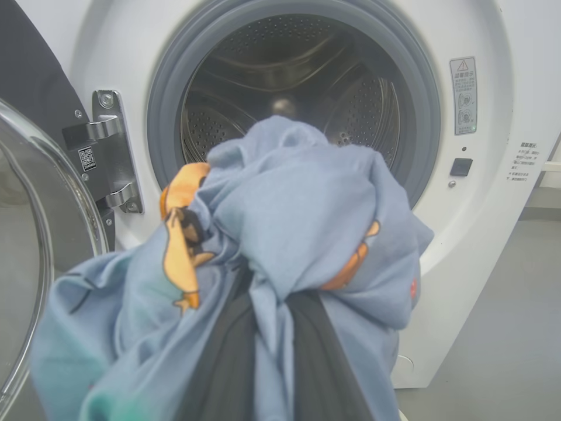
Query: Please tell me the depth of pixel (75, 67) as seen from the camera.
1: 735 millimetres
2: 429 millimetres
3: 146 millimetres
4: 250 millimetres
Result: 4
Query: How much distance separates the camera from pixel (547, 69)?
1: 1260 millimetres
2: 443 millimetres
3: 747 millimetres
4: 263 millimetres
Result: 4
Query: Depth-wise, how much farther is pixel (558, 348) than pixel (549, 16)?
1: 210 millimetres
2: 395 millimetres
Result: 2
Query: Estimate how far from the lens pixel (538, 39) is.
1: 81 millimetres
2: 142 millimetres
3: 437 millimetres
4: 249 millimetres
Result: 4
